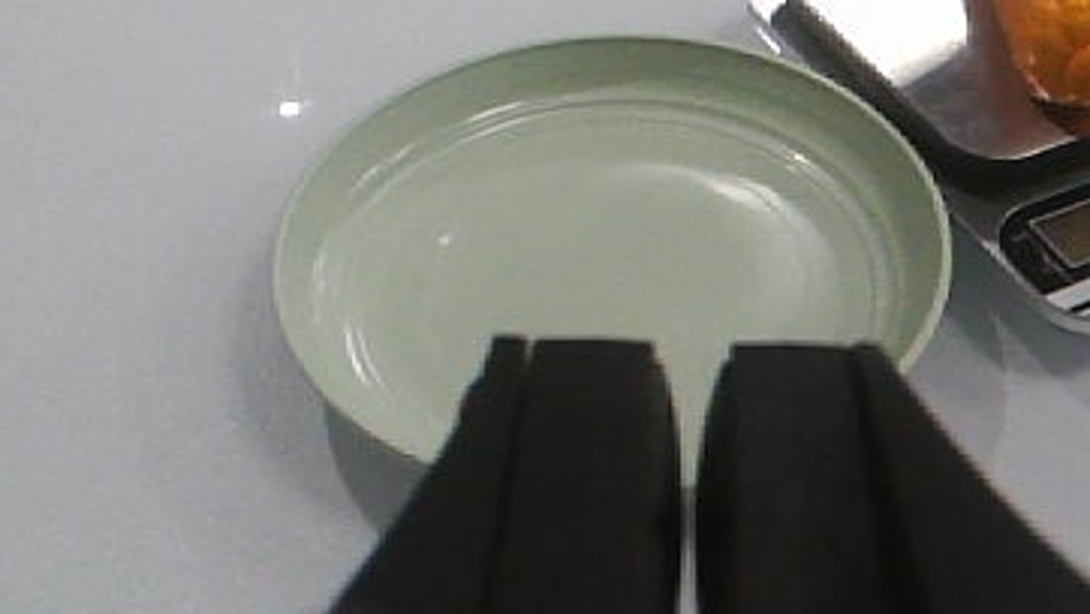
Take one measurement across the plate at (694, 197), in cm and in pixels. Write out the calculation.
Real span ≈ 19.4 cm
Edges: (280, 231), (947, 276)
Span in pixels = √((947 − 280)² + (276 − 231)²) = 669 px
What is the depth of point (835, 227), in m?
0.463
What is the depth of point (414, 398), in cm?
40.8
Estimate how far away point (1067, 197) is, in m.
0.453
